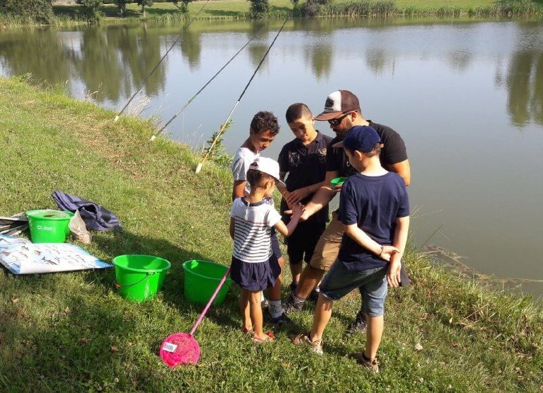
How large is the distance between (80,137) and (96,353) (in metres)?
5.86

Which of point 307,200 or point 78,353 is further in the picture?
point 307,200

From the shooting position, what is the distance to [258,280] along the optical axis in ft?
9.77

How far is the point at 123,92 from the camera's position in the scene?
14141 mm

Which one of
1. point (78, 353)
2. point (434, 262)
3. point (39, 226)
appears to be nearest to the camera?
point (78, 353)

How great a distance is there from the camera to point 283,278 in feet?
14.0

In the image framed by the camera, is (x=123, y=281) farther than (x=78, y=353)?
Yes

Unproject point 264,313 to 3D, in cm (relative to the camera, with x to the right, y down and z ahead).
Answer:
(-5, 82, 346)

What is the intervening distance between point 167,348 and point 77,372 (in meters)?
0.48

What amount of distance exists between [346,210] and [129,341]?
4.84ft

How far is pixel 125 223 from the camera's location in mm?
4773

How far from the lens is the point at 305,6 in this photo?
1668 inches

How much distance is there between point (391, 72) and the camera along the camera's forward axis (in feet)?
52.2

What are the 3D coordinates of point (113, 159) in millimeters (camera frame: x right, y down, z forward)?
(-2250, -520, 7023)

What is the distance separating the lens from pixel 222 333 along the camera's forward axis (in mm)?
3123

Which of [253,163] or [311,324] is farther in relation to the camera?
[311,324]

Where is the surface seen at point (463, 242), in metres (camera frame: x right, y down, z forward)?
(2.34, 0.56, 6.04)

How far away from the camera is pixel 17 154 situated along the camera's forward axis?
626 cm

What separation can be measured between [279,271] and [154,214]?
2425 mm

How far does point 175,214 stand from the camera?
5.32 metres

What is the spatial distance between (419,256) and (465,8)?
37.6 meters

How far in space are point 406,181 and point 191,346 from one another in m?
1.61

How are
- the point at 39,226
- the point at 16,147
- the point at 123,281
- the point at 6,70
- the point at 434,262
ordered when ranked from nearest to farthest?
1. the point at 123,281
2. the point at 39,226
3. the point at 434,262
4. the point at 16,147
5. the point at 6,70
